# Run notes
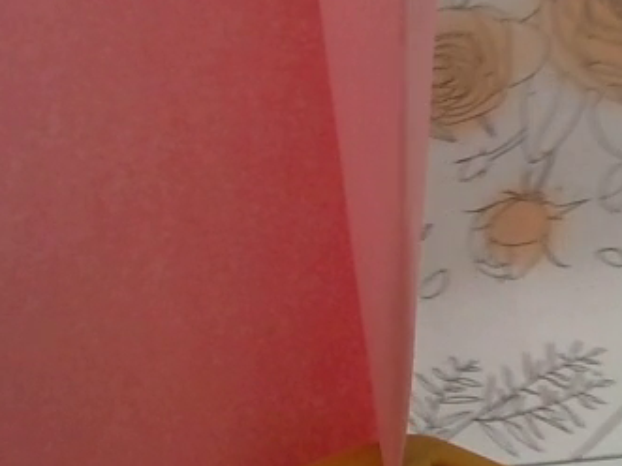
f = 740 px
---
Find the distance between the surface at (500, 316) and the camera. It's roughly 162 millimetres from the lens.
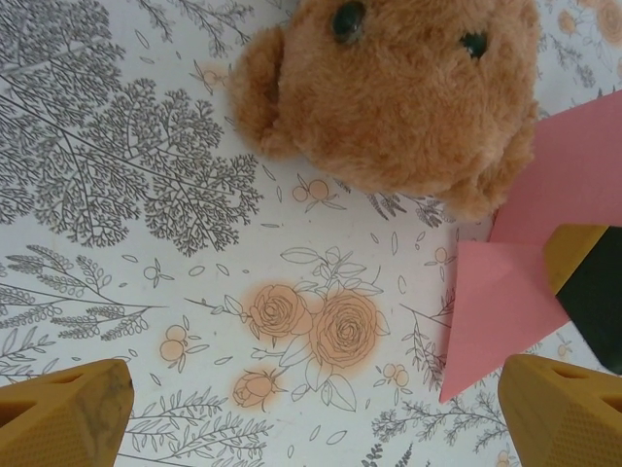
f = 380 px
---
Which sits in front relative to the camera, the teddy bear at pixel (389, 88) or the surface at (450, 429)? The teddy bear at pixel (389, 88) is in front.
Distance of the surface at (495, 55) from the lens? The surface at (495, 55) sits about 143 millimetres away.
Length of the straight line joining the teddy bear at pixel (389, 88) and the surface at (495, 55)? Estimated: 43 millimetres.
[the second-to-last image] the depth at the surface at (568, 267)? 154 millimetres.
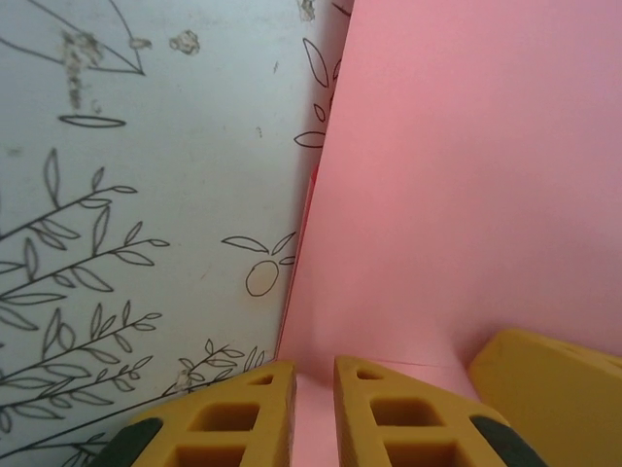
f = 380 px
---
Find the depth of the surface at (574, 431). About 74 millimetres.
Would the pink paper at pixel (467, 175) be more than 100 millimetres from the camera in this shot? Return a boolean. False
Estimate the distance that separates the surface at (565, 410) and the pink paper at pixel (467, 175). Close to 52 millimetres.
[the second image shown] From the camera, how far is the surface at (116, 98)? Close to 169 millimetres.
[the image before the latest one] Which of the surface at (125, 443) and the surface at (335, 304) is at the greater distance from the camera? It would be the surface at (335, 304).
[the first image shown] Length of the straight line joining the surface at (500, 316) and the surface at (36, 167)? ~99 millimetres
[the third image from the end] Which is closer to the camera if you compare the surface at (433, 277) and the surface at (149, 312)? The closer one is the surface at (149, 312).
